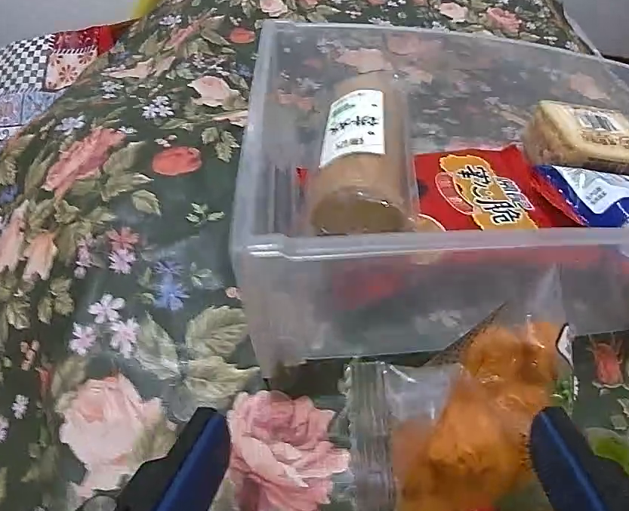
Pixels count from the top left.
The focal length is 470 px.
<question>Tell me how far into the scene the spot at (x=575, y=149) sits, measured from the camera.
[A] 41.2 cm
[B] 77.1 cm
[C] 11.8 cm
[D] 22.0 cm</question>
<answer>D</answer>
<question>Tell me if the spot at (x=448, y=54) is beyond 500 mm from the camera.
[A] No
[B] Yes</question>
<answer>A</answer>
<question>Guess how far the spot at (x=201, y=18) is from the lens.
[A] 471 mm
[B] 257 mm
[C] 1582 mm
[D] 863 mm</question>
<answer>A</answer>
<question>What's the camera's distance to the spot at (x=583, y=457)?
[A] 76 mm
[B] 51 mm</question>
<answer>A</answer>
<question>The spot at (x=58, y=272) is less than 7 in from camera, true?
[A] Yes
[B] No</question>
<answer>B</answer>
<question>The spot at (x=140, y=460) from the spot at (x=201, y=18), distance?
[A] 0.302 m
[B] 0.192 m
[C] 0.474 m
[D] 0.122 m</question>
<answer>C</answer>
